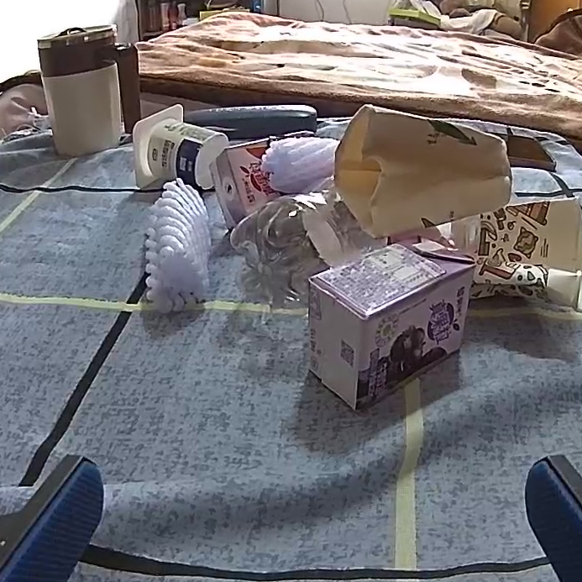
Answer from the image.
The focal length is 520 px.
Swinging the camera right or left would put the purple carton located at [386, 314] closer to the centre of view. Which is it?
Right.
Would cropping away the left half of the photo leave the purple carton located at [386, 314] in it?
Yes.
